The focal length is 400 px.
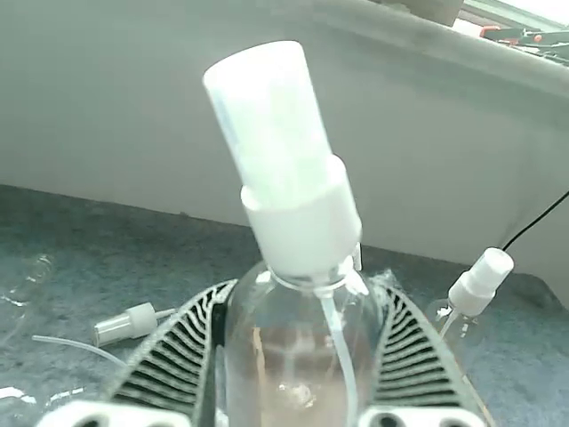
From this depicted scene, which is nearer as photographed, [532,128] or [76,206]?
[76,206]

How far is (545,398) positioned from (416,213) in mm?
246

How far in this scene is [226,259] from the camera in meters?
0.43

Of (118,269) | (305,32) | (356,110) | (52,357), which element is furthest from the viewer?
(356,110)

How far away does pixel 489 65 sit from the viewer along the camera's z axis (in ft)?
1.41

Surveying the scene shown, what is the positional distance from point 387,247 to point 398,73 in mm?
229

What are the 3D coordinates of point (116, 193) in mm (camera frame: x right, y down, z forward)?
(-207, -24, 467)

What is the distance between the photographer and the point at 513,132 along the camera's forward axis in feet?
1.61

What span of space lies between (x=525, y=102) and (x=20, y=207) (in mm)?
572

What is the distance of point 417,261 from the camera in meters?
0.55

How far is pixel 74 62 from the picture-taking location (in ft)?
1.31

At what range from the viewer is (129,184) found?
464 millimetres

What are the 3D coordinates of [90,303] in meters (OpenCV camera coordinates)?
(-0.164, 0.072, 0.324)

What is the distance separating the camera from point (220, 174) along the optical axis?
1.551 ft

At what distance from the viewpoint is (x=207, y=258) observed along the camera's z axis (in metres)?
0.42

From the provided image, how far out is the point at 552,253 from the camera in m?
0.59

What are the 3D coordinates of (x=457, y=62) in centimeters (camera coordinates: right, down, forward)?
(17.4, -16.1, 42.9)

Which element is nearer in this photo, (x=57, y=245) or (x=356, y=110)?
(x=57, y=245)

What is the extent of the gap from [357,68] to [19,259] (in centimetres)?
37.4

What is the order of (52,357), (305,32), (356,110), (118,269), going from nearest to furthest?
(52,357) < (118,269) < (305,32) < (356,110)

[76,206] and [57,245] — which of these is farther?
[76,206]

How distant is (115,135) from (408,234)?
15.09 inches

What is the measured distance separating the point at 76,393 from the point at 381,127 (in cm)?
38.8
